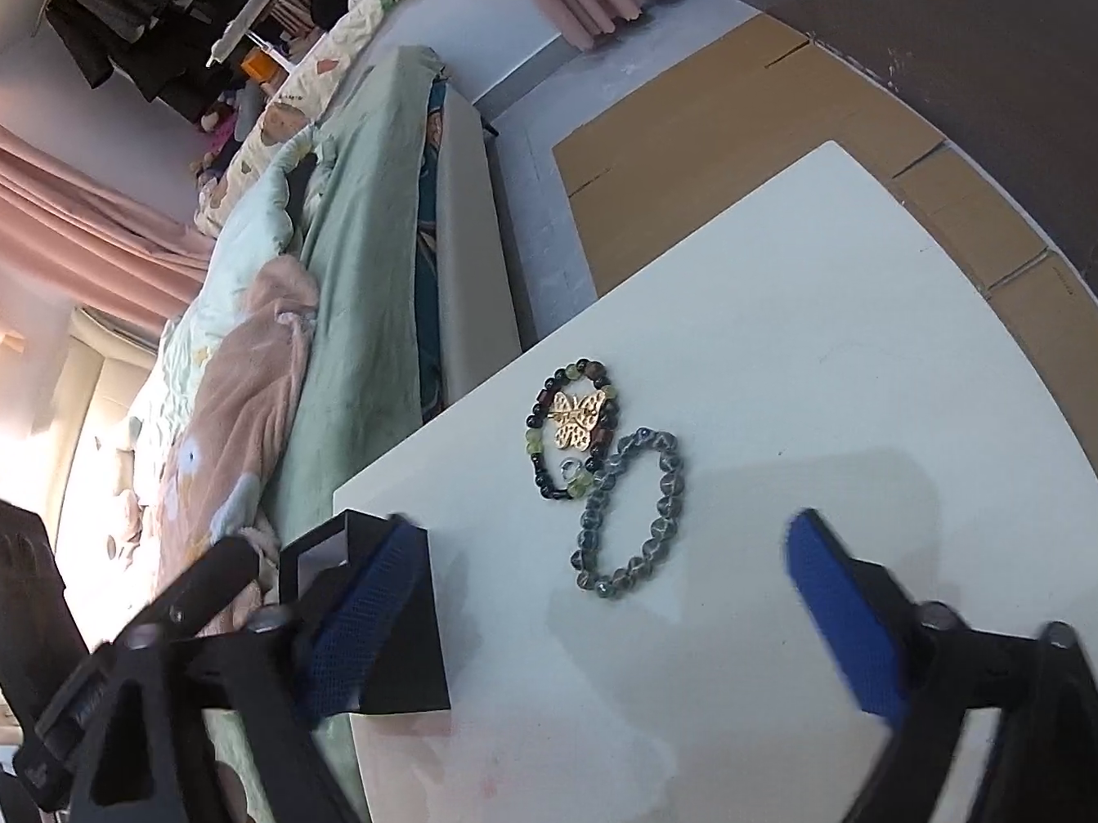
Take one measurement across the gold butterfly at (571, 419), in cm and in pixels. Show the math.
Actual size ≈ 2.9 cm
Endpoints: (560, 449), (580, 397)
Apparent size = sqrt((580 - 560)^2 + (449 - 397)^2) = 56 px
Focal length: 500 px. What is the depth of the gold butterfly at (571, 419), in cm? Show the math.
Depth = focal length * actual size / apparent size = 500 * 2.9 / 56 = 25.9 cm
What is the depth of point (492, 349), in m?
0.756
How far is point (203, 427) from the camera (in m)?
0.492
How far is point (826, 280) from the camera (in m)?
0.203
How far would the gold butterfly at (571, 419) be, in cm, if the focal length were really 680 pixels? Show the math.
Depth = focal length * actual size / apparent size = 680 * 2.9 / 56 = 35.2 cm
